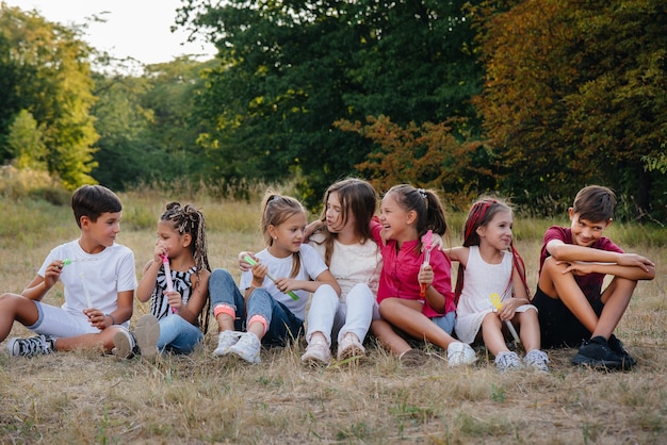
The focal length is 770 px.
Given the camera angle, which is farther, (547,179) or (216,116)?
(216,116)

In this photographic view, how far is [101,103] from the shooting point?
39906 mm

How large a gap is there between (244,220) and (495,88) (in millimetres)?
4922

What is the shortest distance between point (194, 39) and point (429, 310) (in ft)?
56.2

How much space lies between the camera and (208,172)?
97.4 ft

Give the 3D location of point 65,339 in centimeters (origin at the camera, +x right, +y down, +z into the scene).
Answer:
(-157, 68, 452)

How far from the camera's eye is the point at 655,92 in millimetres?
10734

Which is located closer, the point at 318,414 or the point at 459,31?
the point at 318,414

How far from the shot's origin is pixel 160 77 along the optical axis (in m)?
51.5

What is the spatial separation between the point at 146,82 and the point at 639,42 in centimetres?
3695

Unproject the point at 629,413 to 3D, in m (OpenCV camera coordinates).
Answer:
(1.15, 0.75, 3.00)

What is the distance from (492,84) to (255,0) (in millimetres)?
8610

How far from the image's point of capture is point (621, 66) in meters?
11.6

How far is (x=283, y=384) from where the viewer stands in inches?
144

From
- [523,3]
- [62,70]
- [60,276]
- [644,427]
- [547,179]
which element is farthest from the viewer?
[62,70]

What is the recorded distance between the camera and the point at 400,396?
3332 millimetres

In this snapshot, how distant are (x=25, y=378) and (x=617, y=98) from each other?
939cm

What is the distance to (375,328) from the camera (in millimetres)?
4465

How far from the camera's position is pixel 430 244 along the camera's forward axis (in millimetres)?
4410

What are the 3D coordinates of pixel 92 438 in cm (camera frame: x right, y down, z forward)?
(-92, 82, 294)

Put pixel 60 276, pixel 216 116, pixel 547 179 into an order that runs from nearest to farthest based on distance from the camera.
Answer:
pixel 60 276, pixel 547 179, pixel 216 116

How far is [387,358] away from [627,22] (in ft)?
29.3

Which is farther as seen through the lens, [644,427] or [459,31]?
[459,31]
